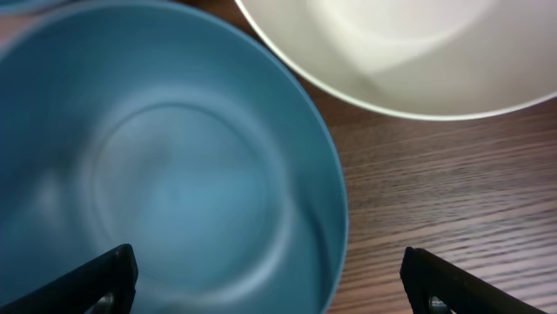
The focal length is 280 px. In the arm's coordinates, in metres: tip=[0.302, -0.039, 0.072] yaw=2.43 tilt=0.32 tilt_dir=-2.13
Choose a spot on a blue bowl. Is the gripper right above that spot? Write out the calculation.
Blue bowl: at (169, 157)
Where the gripper would land: (283, 197)
Gap right in the picture ≈ -0.073 m
Gap up in the picture ≈ 0.025 m
Picture right, in the arm's axes = (cos(yaw), sin(yaw)) = (cos(2.43), sin(2.43)) = (-0.757, 0.653)
Picture up, in the arm's axes = (-sin(yaw), cos(yaw)) = (-0.653, -0.757)
Move = gap right × picture right + gap up × picture up = -0.073 × (-0.757, 0.653) + 0.025 × (-0.653, -0.757) = (0.039, -0.067) m
New position = tip + move = (0.302, -0.039) + (0.039, -0.067) = (0.341, -0.106) m
Length of the move = √(0.039² + (-0.067)²) = 0.078 m
Lined up (within 0.02 m)? 0.078 ≥ 0.02, so no
